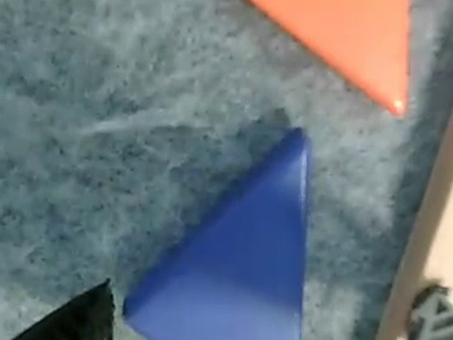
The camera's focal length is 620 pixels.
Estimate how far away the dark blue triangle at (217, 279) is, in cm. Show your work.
Physical size: about 2.9 cm
Edges: (143, 277), (302, 283)
Size in the image = sqrt((302 - 143)^2 + (283 - 277)^2) = 159 px
Distance from the camera = focal length * physical size / size in the image = 620 * 2.9 / 159 = 11.3 cm
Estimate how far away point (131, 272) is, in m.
0.123
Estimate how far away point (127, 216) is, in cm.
11.8
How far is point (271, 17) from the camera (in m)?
0.095
